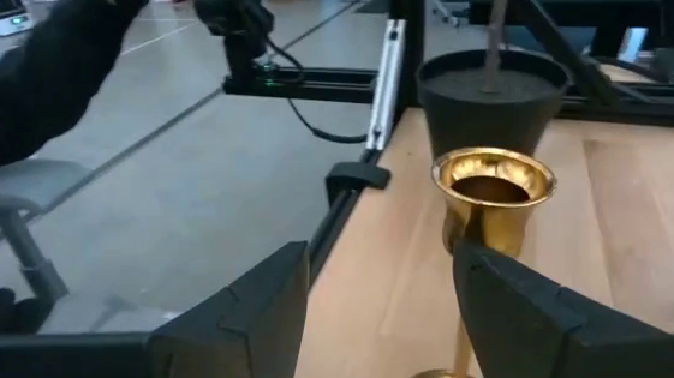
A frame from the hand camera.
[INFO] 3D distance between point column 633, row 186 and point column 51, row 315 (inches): 25.9
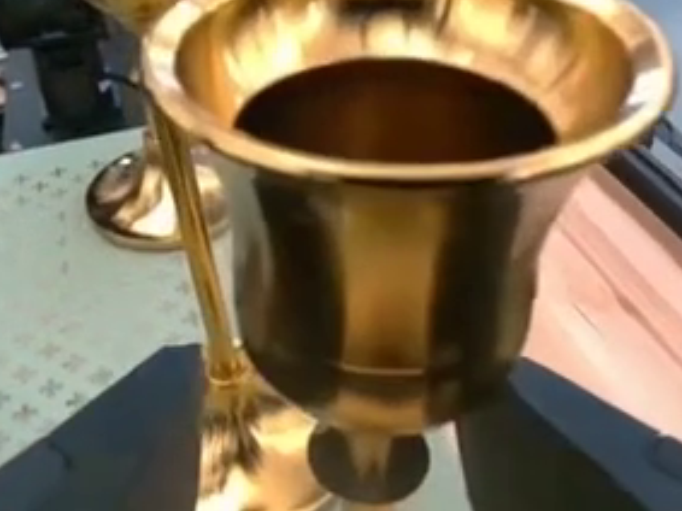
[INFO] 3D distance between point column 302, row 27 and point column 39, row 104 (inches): 23.5
